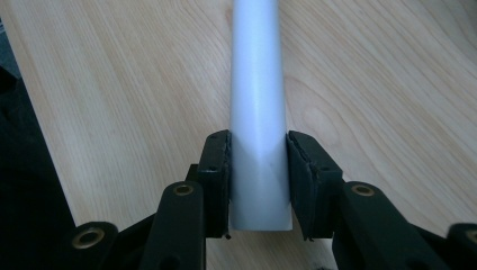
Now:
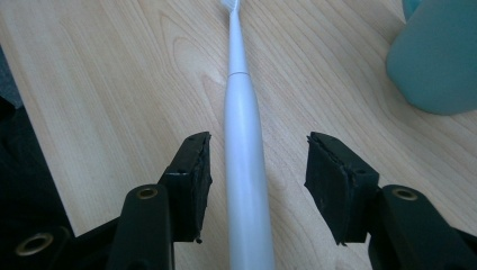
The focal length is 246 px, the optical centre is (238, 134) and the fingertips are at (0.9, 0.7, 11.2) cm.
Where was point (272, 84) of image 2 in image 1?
[315, 16]
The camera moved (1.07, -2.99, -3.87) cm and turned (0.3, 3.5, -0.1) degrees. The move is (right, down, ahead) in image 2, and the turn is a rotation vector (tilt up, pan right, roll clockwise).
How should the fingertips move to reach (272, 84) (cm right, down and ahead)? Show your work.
In image 1: (315, 16)
Lens distortion: small
Corrected for the turn = (315, 16) rotated by (-0.3, -3.5, 0.1) degrees = (299, 20)
Shift in y = 20 - 84 = -64 px
Pixels from centre = 20 - 134 = -114 px
Depth = (focal length · move down - pixels from centre · move ahead) / shift = (246 · (-2.99) - (-114) · (-3.87)) / (-64) = (-735.54 - 441.18) / (-64) = -1176.72 / (-64) = 18.4 cm
Right of the camera = (x - centre x) · depth / focal length = (272 - 238) · 18.4 / 246 = 2.5 cm
Down from the camera = (y - centre y) · depth / focal length = (84 - 134) · 18.4 / 246 = -3.7 cm
From the fingertips = (right, down, depth) - fingertips = (2.5, -3.7, 18.4) - (0.9, 0.7, 11.2) = (1.6, -4.4, 7.2) cm
Between the fingers? no
